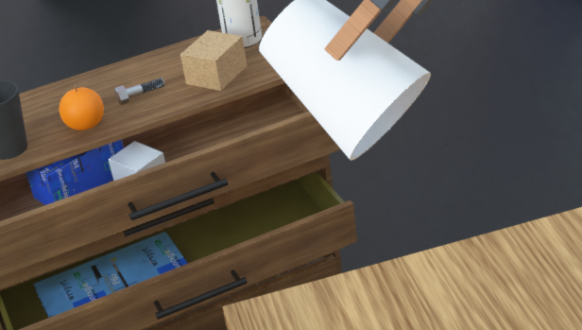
In this image, the depth of the spot at (x=382, y=130) is roughly 81.4 cm.
In this image, the depth of the spot at (x=368, y=229) is roughly 206.7 cm.
In this image, the depth of the spot at (x=358, y=153) is roughly 79.5 cm.
In this image, the depth of the cup at (x=345, y=80) is roughly 74.2 cm.
In this image, the depth of the spot at (x=254, y=66) is roughly 167.3 cm.
In this image, the depth of the spot at (x=334, y=8) is roughly 77.4 cm.
